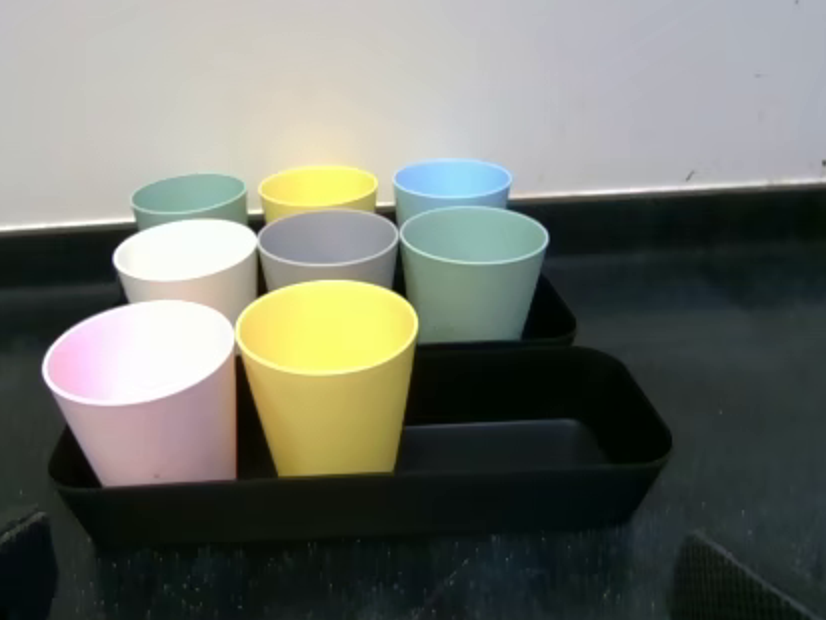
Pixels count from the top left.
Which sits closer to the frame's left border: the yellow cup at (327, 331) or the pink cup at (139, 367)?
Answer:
the pink cup
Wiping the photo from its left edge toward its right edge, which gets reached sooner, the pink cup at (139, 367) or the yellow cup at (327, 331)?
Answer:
the pink cup
